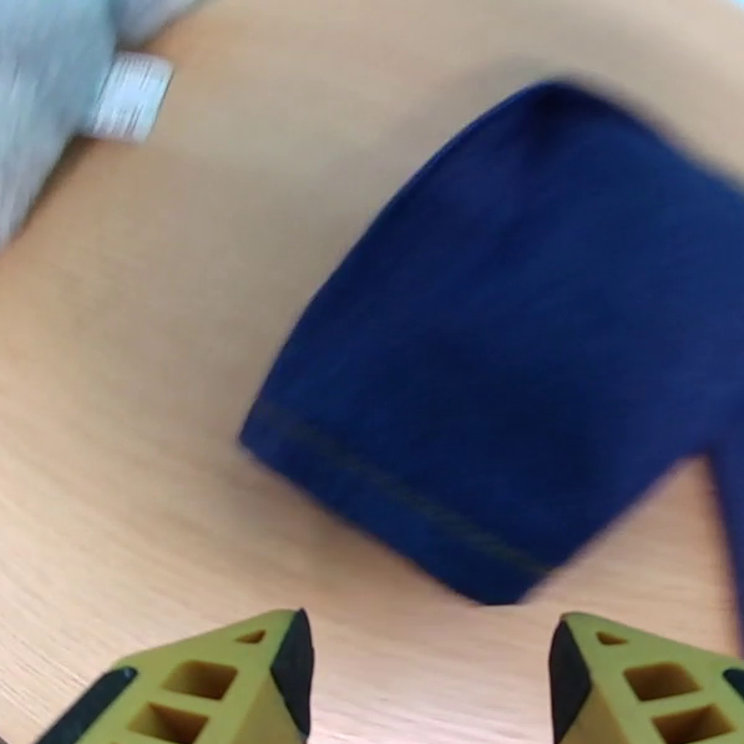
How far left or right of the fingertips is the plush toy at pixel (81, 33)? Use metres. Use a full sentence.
I need to move sideways to line up with the plush toy at pixel (81, 33), and the move is 0.108 metres to the left.
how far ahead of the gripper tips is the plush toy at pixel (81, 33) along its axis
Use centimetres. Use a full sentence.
In the gripper's forward direction, the gap from the tips to the plush toy at pixel (81, 33) measures 7.6 centimetres.
